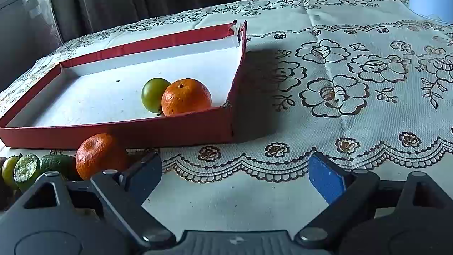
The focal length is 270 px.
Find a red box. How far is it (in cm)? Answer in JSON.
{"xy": [46, 119], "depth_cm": 29.4}
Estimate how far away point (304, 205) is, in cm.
14.8
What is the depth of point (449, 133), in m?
0.16
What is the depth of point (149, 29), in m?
0.56
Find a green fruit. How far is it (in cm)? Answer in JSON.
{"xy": [151, 93], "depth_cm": 24.9}
